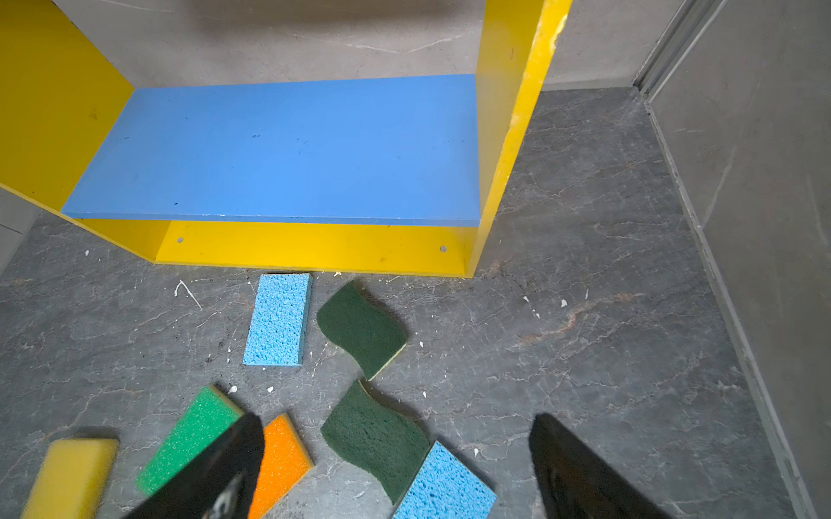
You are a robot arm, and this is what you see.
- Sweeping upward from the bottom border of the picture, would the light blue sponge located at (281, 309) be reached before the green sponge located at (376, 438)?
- No.
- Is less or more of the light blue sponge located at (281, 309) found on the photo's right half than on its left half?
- Less.
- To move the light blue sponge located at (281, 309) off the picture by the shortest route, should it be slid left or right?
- Left.
